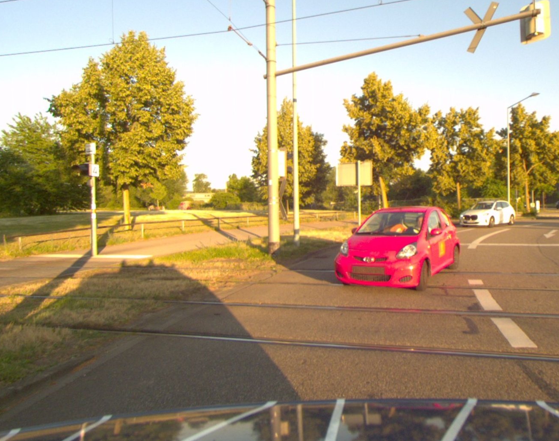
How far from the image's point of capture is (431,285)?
731 cm

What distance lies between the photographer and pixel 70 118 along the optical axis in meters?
16.9

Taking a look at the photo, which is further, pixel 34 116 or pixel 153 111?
pixel 34 116

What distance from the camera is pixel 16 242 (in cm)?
1419

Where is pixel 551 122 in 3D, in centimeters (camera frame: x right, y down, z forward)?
(2416, -862, 3069)

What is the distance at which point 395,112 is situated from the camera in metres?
21.2

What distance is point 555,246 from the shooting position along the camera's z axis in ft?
38.6

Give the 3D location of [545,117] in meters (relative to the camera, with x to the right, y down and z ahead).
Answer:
(23.76, -9.12, 30.97)

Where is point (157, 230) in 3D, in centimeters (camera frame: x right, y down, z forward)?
(-635, 47, 2253)

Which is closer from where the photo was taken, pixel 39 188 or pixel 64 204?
pixel 39 188

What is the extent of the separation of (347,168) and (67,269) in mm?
11879

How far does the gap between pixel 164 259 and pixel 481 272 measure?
9367 mm

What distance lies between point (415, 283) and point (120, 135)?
56.9 feet

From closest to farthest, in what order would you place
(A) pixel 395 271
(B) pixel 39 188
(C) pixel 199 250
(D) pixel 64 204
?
(A) pixel 395 271
(C) pixel 199 250
(B) pixel 39 188
(D) pixel 64 204

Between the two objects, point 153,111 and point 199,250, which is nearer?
point 199,250

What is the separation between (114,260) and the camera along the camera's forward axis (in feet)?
43.0

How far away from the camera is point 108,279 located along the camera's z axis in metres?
10.5

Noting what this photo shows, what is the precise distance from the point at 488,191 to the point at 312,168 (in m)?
32.7

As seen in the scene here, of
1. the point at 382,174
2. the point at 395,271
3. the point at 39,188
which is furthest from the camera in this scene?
the point at 39,188

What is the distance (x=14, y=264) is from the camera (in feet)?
43.5

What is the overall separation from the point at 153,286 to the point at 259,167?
20111 millimetres

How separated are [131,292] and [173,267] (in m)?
3.04

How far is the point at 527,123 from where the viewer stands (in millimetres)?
30844
